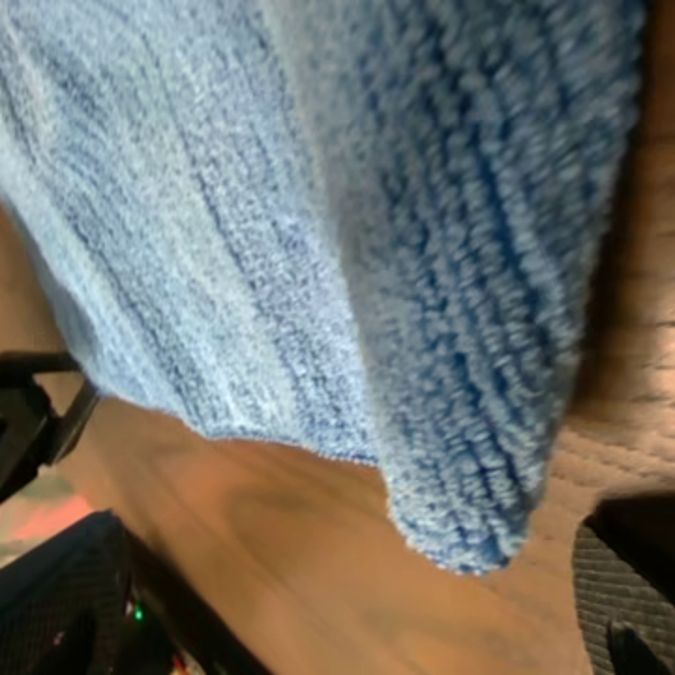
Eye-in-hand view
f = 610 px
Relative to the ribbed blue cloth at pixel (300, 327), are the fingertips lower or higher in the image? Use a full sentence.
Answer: In the image, the fingertips appear lower than the ribbed blue cloth at pixel (300, 327).
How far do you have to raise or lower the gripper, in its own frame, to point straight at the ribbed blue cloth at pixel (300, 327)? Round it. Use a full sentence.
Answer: The up/down offset of the ribbed blue cloth at pixel (300, 327) from the tool axis, in the gripper's own frame, is 1 inch up.
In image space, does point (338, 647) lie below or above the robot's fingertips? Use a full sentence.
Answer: Point (338, 647) appears below the robot's fingertips in the photo.
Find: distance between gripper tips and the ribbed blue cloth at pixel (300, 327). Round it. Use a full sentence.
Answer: The Euclidean distance from the gripper fingertips to the ribbed blue cloth at pixel (300, 327) is 2 inches.
